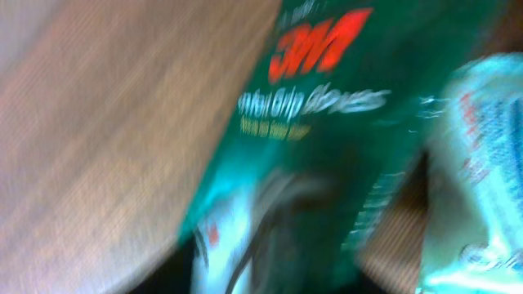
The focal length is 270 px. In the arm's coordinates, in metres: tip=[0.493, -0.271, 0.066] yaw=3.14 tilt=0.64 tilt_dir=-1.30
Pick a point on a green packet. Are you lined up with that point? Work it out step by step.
Green packet: pixel (472, 246)
Going straight down, the gripper lands at: (282, 223)
Gap right in the picture ≈ 0.087 m
Gap up in the picture ≈ -0.004 m
Picture right, in the arm's axes = (cos(yaw), sin(yaw)) = (cos(3.14), sin(3.14)) = (-1.000, 0.002)
Picture up, in the arm's axes = (-sin(yaw), cos(yaw)) = (-0.002, -1.000)
Move = gap right × picture right + gap up × picture up = 0.087 × (-1.000, 0.002) + (-0.004) × (-0.002, -1.000) = (-0.087, 0.004) m
New position = tip + move = (0.493, -0.271) + (-0.087, 0.004) = (0.406, -0.267) m
Length of the move = √((-0.087)² + 0.004²) = 0.087 m
Lined up (within 0.02 m)? 0.087 ≥ 0.02, so no
